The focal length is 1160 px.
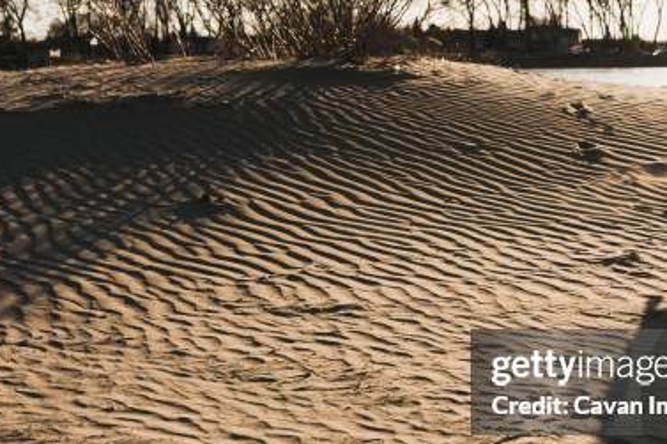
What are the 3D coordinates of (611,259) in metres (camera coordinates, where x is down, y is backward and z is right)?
(0.25, -7.62, 1.84)

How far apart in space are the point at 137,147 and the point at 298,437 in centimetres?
666

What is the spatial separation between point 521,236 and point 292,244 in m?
1.65

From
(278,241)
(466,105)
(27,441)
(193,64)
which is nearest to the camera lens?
(27,441)

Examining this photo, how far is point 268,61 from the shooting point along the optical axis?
15.3 meters

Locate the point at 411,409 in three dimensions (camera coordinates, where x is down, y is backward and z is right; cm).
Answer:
(79, -484, 33)

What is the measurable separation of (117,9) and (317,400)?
14706 mm

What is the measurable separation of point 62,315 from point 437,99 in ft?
22.9

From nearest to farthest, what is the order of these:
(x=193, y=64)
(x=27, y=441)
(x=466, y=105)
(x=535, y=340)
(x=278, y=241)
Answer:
(x=27, y=441) < (x=535, y=340) < (x=278, y=241) < (x=466, y=105) < (x=193, y=64)

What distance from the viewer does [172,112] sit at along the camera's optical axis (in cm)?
1201

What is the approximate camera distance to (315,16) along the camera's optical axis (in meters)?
15.6

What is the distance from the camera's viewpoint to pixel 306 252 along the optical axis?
788 centimetres

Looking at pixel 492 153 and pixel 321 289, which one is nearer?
pixel 321 289

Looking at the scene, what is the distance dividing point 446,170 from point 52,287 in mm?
4321

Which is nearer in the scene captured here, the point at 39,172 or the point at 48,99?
the point at 39,172

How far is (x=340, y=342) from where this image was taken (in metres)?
5.89

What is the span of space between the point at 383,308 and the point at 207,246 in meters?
1.90

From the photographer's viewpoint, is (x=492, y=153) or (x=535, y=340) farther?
(x=492, y=153)

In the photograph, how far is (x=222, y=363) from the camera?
561 centimetres

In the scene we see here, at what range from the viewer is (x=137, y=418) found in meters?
4.87

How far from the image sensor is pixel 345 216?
8.86 m

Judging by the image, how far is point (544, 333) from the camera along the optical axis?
5.92m

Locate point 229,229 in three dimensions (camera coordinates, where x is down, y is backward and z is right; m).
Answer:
(0.05, -8.46, -0.76)
